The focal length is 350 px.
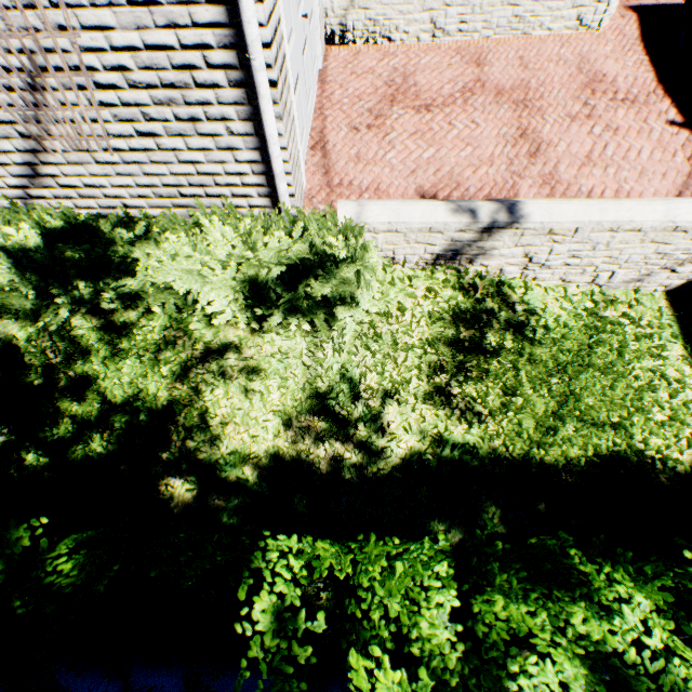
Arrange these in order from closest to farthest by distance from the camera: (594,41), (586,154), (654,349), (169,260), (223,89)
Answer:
(223,89) → (169,260) → (654,349) → (586,154) → (594,41)

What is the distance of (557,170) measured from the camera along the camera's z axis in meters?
4.80

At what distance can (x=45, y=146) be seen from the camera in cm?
301

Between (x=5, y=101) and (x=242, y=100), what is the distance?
1887 mm

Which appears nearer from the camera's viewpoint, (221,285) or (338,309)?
(221,285)

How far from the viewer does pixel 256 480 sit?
11.1 ft

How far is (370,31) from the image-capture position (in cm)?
616

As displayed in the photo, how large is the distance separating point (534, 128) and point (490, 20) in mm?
2551

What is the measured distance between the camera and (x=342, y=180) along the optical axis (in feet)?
15.0

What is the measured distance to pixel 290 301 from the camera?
10.5 ft

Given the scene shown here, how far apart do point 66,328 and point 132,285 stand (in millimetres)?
992

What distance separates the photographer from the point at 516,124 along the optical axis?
5.24 m

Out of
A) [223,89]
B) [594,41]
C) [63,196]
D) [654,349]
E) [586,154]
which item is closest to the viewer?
[223,89]

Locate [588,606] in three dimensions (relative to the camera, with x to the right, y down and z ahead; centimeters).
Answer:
(121, 130, 173)

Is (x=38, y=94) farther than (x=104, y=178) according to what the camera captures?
No

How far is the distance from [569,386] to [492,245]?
68.0 inches

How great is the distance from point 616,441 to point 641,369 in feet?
3.38

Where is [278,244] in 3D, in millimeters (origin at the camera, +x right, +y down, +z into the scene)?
(-632, -945, 3234)

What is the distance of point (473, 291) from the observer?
402 centimetres

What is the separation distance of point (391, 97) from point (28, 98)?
4.92m

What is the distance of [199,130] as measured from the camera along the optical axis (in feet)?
9.50

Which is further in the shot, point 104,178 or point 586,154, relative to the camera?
point 586,154

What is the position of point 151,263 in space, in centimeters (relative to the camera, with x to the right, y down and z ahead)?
(-178, -76, 317)
